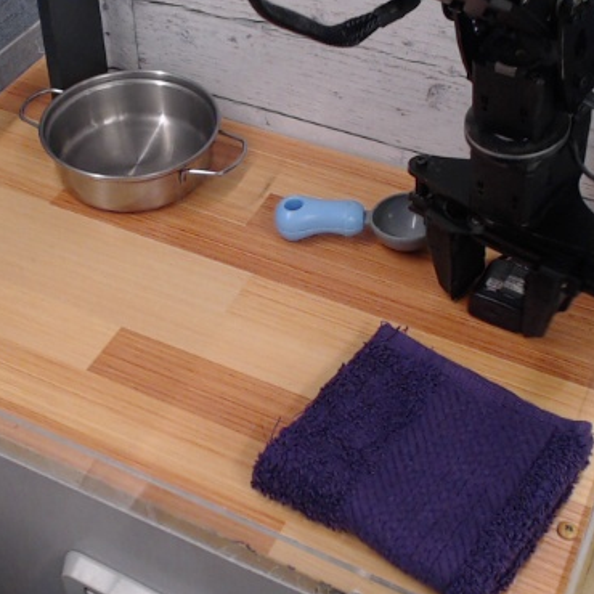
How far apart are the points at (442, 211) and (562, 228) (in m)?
0.057
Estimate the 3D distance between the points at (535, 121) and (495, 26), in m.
0.045
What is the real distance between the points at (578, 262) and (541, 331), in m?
0.040
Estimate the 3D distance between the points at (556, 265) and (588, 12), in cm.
11.3
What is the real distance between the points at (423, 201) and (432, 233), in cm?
1.7
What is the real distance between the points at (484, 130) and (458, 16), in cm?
5.0
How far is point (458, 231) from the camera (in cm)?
43.7
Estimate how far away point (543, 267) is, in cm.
40.9
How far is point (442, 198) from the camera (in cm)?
43.9
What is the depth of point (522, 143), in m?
0.373
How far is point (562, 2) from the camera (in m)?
0.320
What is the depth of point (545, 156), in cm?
37.2
